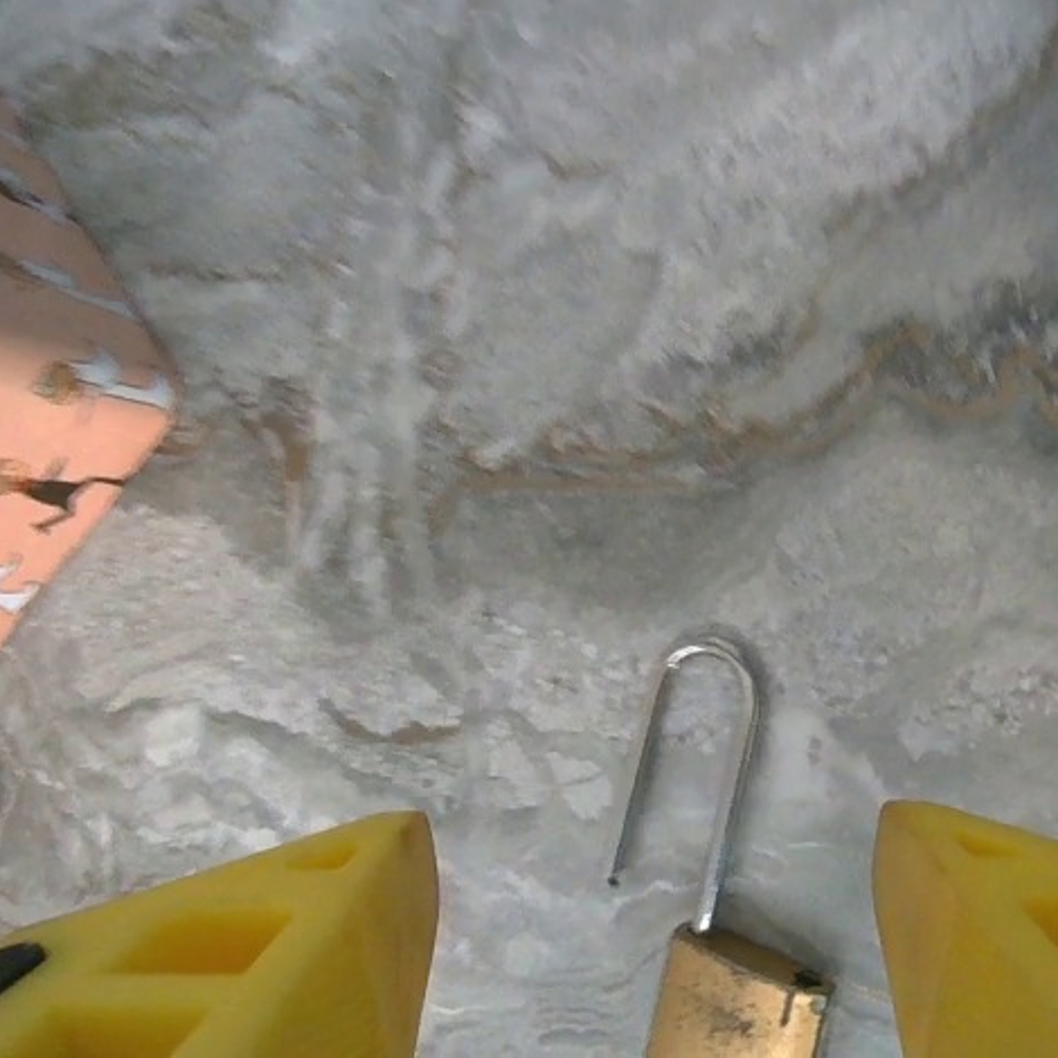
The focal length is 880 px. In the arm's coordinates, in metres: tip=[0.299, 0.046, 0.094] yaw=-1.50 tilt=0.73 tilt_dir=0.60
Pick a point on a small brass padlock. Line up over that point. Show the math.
Small brass padlock: pixel (739, 1002)
Where the gripper would land: (829, 773)
Offset right in the image ≈ -0.015 m
Offset up in the image ≈ -0.038 m
Image right, in the arm's axes = (cos(yaw), sin(yaw)) = (cos(-1.50), sin(-1.50)) = (0.071, -0.997)
Image up, in the arm's axes = (-sin(yaw), cos(yaw)) = (0.997, 0.071)
Move = offset right × image right + offset up × image up = -0.015 × (0.071, -0.997) + (-0.038) × (0.997, 0.071) = (-0.039, 0.012) m
Target = tip + move = (0.299, 0.046) + (-0.039, 0.012) = (0.260, 0.058) m
Distance to move = √((-0.039)² + 0.012²) = 0.041 m
Lined up to begin with (within 0.02 m)? 0.041 ≥ 0.02, so no
